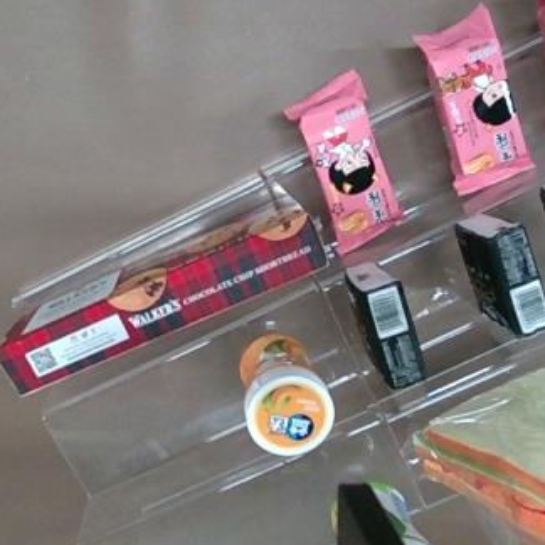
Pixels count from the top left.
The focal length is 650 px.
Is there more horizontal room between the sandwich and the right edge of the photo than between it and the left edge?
no
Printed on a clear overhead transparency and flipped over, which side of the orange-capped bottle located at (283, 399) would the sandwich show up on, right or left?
left
